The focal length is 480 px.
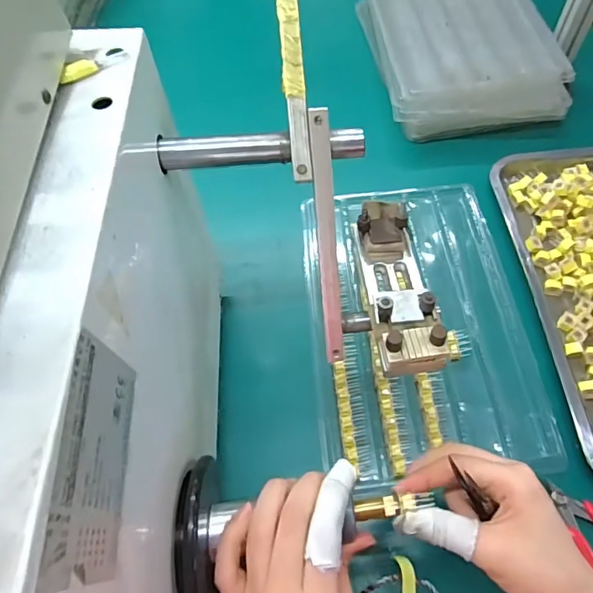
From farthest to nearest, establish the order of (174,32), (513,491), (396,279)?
(174,32) → (396,279) → (513,491)

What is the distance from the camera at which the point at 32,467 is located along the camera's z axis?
0.535 feet

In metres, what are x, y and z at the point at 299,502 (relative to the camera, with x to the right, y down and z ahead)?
(0.003, 0.120, 0.304)

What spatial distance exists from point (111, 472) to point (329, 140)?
21.0 cm

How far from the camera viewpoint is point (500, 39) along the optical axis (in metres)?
0.560

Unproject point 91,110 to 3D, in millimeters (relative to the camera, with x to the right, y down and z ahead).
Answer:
(-103, -95, 248)

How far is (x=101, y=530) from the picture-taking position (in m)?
0.199

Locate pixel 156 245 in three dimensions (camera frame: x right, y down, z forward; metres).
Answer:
(-0.081, -0.031, 0.292)

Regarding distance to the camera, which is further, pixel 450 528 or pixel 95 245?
pixel 450 528

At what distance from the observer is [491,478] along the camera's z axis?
30.5 centimetres

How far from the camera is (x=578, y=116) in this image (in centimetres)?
64.0

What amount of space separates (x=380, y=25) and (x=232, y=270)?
1.275 ft

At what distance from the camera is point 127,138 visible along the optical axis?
0.812 ft

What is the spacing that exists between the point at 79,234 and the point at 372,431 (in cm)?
32.2

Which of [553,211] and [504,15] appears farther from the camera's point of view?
[504,15]

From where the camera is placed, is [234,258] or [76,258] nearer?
[76,258]

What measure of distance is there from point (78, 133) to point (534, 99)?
52.2 centimetres

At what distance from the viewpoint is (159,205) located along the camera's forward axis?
0.302 metres

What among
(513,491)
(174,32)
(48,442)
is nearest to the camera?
(48,442)

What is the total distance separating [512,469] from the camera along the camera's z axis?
0.999 ft

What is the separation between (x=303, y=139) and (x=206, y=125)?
37.16 inches

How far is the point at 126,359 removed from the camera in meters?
0.235

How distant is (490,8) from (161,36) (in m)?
0.753
